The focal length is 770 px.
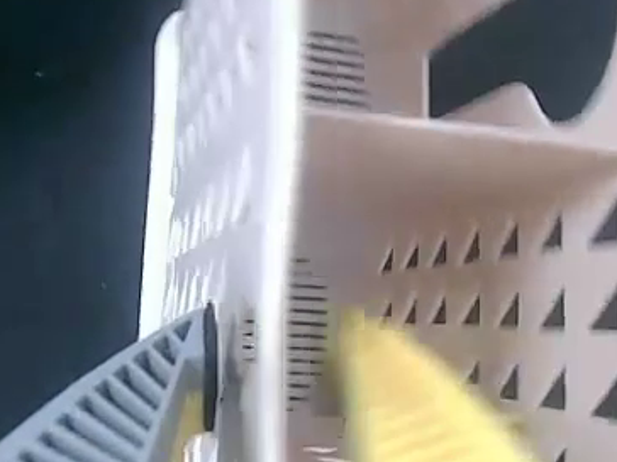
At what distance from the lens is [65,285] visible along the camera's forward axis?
267 mm

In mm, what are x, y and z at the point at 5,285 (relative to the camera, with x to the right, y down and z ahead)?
(-105, 19, 268)

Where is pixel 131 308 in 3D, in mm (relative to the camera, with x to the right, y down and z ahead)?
(-61, 27, 264)

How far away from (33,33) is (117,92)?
39 millimetres

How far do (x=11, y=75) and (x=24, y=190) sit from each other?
0.141 ft

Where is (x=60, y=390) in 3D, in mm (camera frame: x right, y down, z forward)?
(-84, 54, 262)

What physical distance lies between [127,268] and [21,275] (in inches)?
1.49

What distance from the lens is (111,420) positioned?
0.327 ft

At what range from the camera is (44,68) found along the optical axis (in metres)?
0.276

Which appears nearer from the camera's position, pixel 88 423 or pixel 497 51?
pixel 88 423

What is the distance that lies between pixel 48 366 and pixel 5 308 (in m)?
0.025

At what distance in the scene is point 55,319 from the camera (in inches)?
10.45

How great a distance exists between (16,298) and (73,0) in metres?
0.109

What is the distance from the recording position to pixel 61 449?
3.76 inches

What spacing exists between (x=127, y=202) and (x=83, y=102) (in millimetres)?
40

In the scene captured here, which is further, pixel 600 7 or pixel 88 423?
pixel 600 7

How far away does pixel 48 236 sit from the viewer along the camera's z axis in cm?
26.9

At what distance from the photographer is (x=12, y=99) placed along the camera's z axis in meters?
0.275

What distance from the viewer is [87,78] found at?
27.5 cm

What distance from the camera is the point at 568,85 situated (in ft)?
0.888
